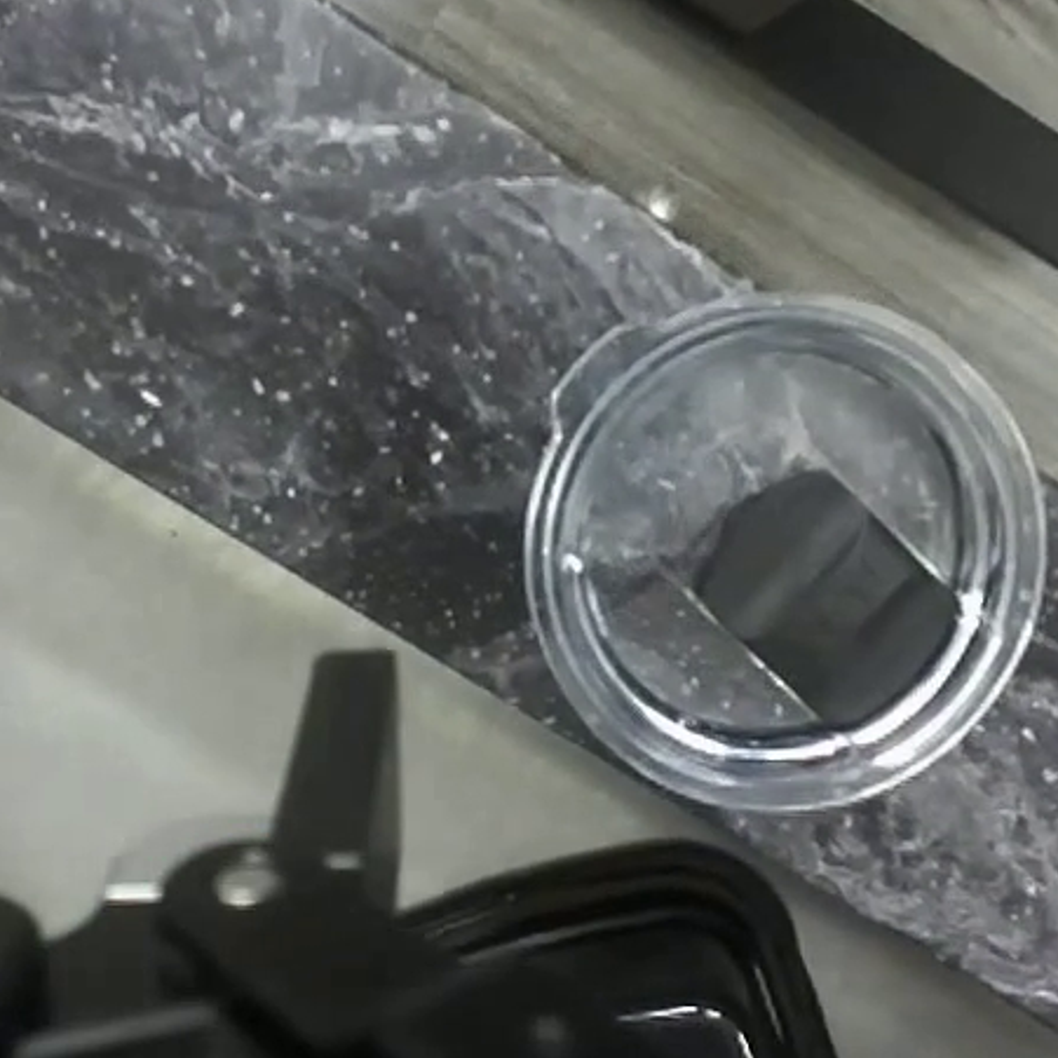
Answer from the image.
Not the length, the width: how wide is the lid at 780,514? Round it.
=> Roughly 9 cm
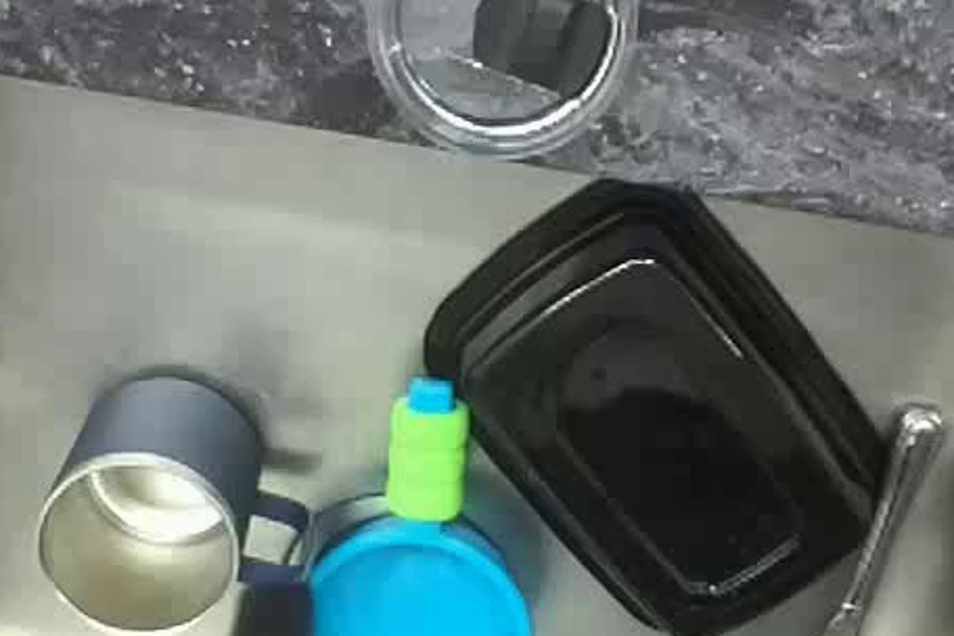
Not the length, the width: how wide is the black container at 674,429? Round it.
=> Roughly 15 cm
